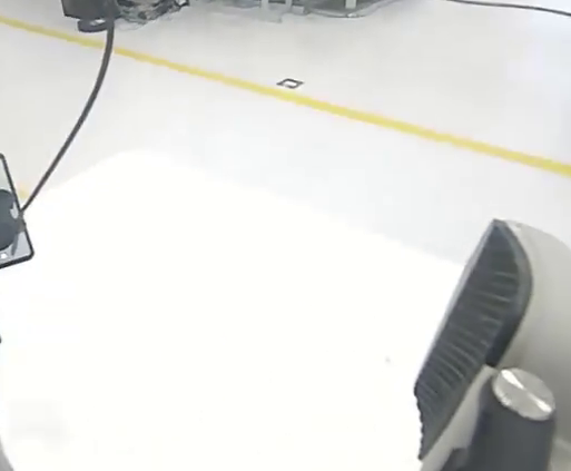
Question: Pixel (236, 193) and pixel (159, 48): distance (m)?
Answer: It's about 2.937 metres.

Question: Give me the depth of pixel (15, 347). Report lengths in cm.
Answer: Estimated at 47.1 centimetres.

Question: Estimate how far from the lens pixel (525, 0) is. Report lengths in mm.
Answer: 4020 millimetres from the camera.

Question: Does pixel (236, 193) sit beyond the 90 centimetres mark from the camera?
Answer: Nope

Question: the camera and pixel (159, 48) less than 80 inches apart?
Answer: Nope

